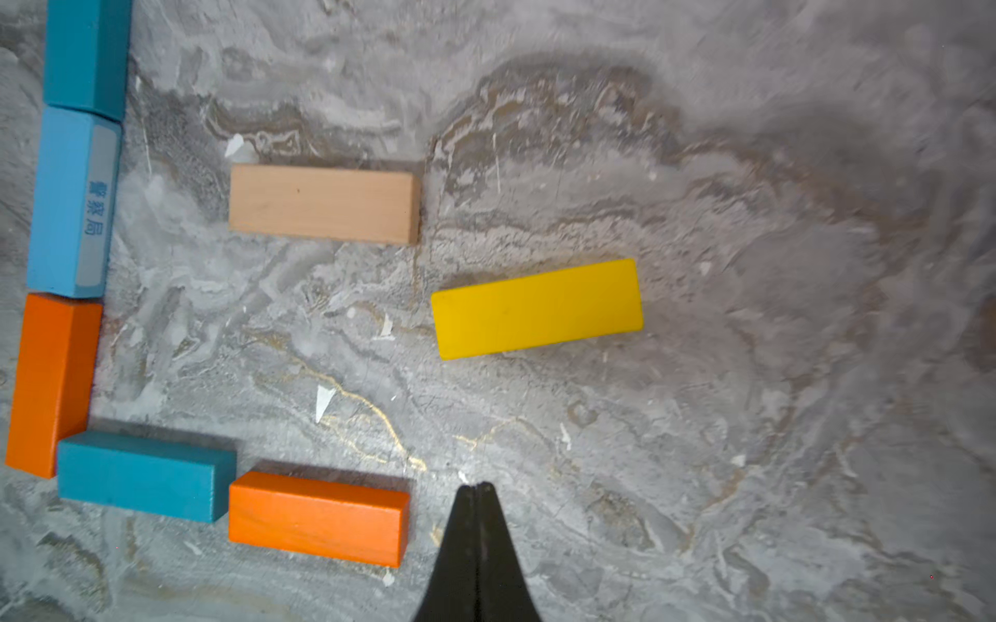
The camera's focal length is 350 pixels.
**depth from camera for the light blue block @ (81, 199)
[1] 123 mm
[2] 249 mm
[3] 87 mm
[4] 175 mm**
4

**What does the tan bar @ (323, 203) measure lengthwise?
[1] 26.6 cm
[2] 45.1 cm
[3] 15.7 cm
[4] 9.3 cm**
4

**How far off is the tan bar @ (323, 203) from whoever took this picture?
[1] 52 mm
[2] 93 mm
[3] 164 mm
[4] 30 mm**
3

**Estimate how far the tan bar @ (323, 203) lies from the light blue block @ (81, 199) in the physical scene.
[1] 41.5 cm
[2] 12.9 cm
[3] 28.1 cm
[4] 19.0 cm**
2

